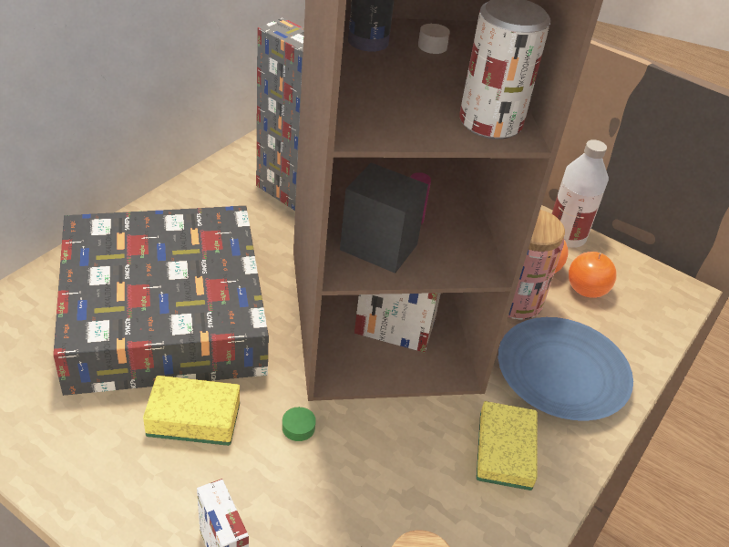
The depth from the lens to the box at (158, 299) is one hundred five centimetres.
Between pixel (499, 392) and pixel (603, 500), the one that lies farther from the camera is pixel (603, 500).
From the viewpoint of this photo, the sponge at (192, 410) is ninety-seven centimetres away.
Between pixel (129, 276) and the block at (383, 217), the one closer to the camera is the block at (383, 217).
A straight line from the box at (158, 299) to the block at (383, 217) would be thirty-two centimetres long.
